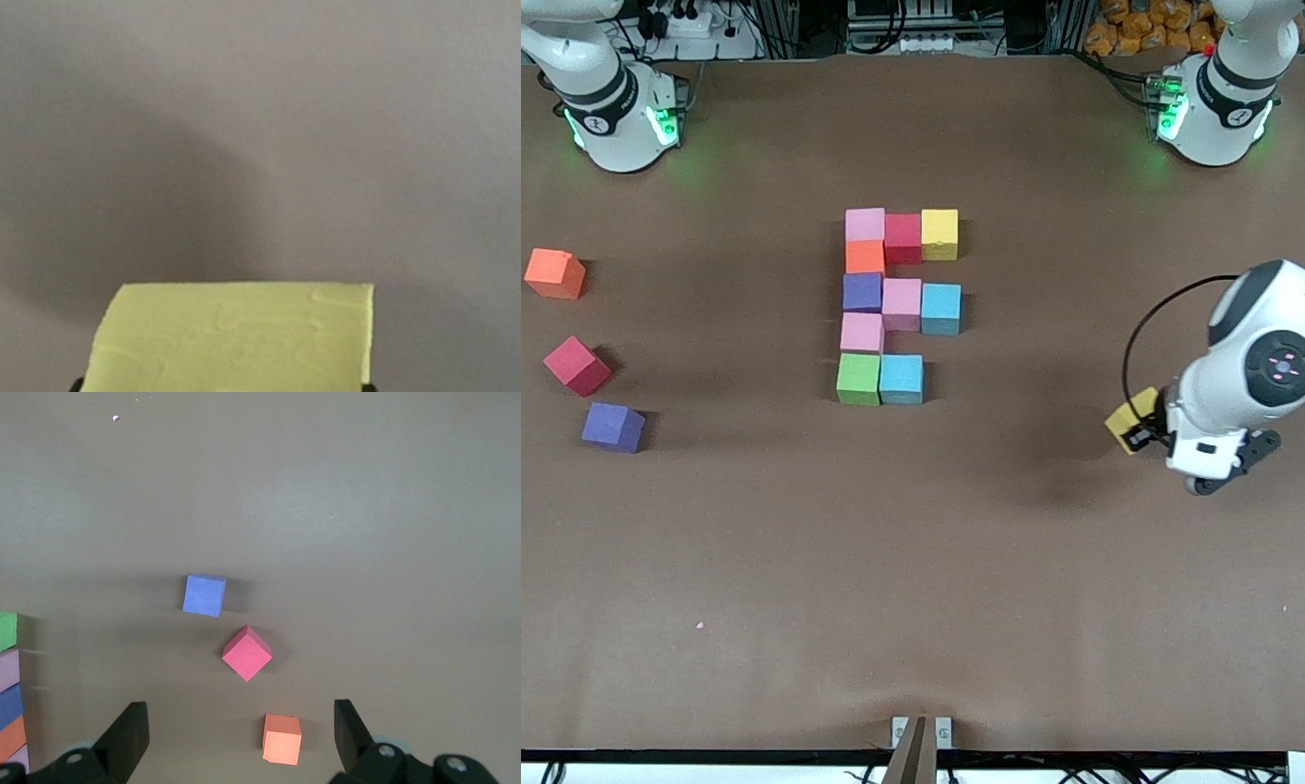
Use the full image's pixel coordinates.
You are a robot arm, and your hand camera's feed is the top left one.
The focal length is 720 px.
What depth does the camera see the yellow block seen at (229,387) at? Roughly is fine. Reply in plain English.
Judging by eye, the yellow block seen at (229,387) is 13cm from the camera.
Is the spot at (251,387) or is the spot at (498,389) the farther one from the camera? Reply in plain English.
Of the spot at (251,387) and the spot at (498,389), the more remote from the camera is the spot at (498,389).
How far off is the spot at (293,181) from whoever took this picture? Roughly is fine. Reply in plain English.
From the lens, the spot at (293,181) is about 24cm away.
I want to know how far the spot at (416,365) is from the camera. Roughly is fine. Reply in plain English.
The camera is separated from the spot at (416,365) by 26cm.
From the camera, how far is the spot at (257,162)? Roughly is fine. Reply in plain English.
In this image, the depth of the spot at (257,162) is roughly 24cm.
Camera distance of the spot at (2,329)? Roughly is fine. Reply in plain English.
The depth at the spot at (2,329) is 27cm.
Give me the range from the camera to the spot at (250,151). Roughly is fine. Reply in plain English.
Seen from the camera, the spot at (250,151) lies at a depth of 24cm.
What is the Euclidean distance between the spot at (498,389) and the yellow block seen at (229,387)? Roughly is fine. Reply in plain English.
The vector from the spot at (498,389) to the yellow block seen at (229,387) has a length of 16cm.
